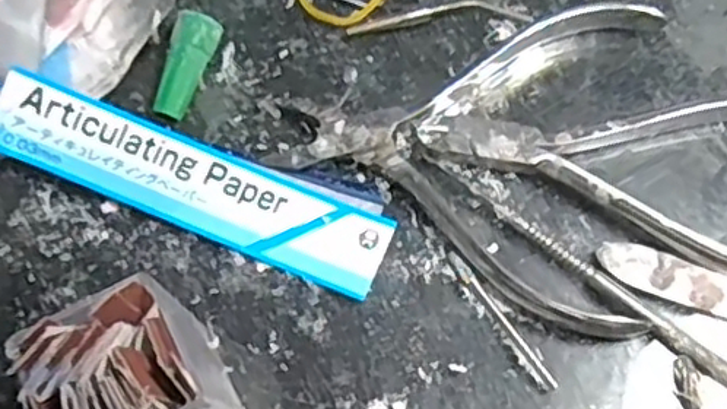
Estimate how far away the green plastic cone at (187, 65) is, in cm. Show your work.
Edge pixels: (204, 13), (169, 118)
Real size ≈ 3.4 cm
Size in the image = √((204 − 169)² + (118 − 13)²) = 111 px
Focal length ≈ 850 px
Distance = focal length × real size / size in the image = 850 × 3.4 / 111 = 26.0 cm
